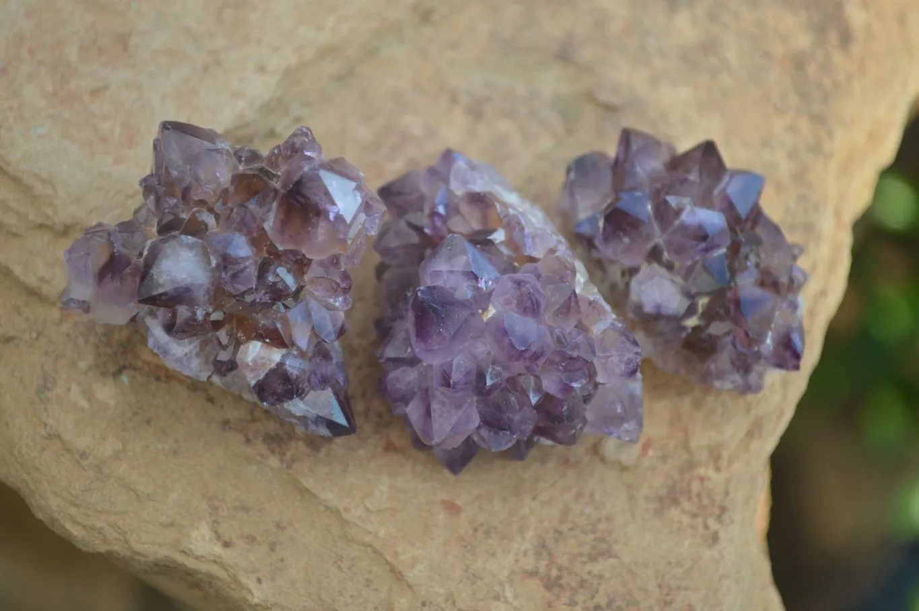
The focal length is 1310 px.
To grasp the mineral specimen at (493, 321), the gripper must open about 45 mm.
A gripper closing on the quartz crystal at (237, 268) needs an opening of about 57 mm.
